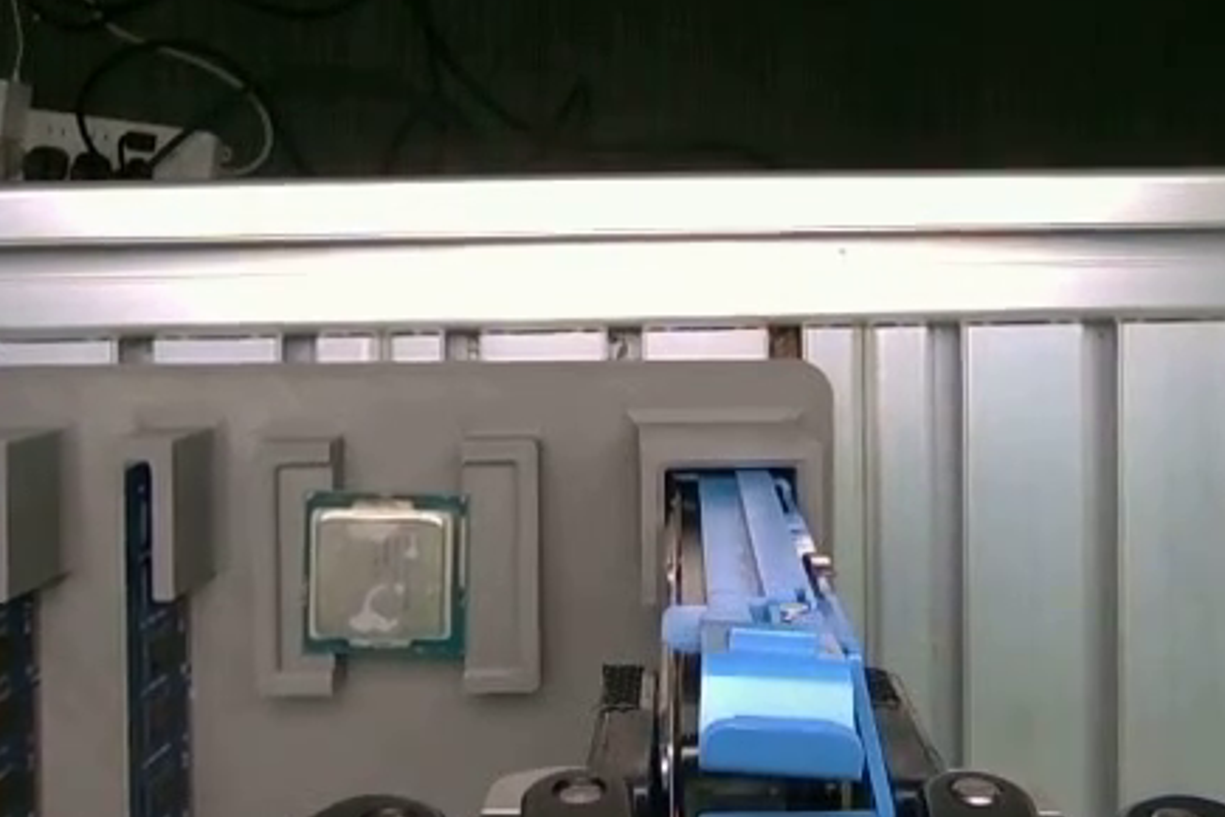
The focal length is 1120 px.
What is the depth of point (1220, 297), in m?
0.282
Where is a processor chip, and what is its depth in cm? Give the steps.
Pixel: (387, 587)
Endpoints: (309, 572), (461, 576)
Size in pixels = √((461 - 309)² + (576 - 572)²) = 152 px
True size ≈ 3.4 cm
Distance = focal length · true size / size in pixels = 1120 · 3.4 / 152 = 25.1 cm
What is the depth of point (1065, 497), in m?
0.282
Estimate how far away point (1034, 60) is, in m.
1.120
